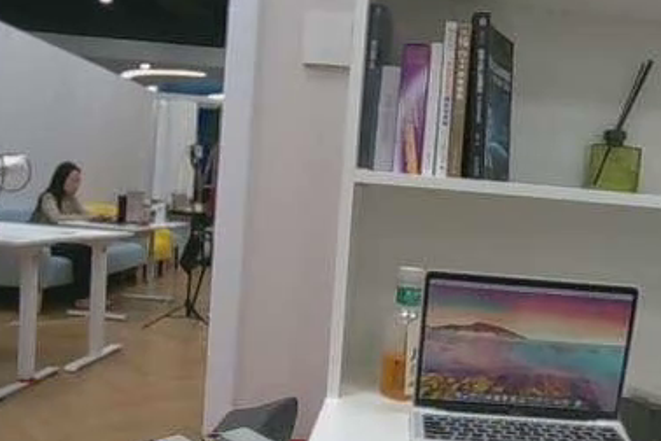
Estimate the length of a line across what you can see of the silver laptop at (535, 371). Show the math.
True size ≈ 28.4 cm
Opposite edges: (417, 370), (623, 373)
Apparent size = sqrt((623 - 417)^2 + (373 - 370)^2) = 206 px
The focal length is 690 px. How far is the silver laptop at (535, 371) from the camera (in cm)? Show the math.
Distance = focal length * true size / apparent size = 690 * 28.4 / 206 = 95.1 cm
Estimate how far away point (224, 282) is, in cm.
121.7
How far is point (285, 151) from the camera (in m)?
1.214
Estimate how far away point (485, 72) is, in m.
1.028
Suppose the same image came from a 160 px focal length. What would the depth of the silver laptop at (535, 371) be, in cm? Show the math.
Distance = focal length * true size / apparent size = 160 * 28.4 / 206 = 22.1 cm
